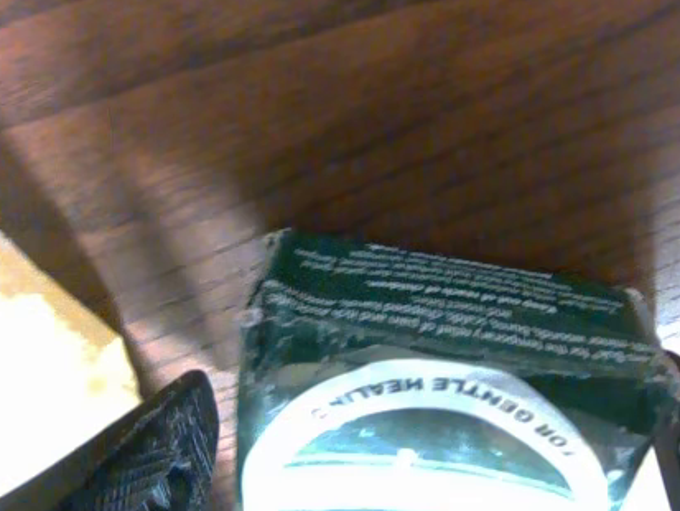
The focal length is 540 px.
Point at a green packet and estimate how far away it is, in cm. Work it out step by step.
Position in the image: (461, 384)
Opposite edges: (241, 372), (677, 372)
Size in the image = 677 - 241 = 436 px
Real size ≈ 5.9 cm
Depth = focal length * real size / size in the image = 540 * 5.9 / 436 = 7.3 cm
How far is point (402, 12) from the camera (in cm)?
7.7
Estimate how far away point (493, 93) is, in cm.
8.1
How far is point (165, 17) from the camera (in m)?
0.08
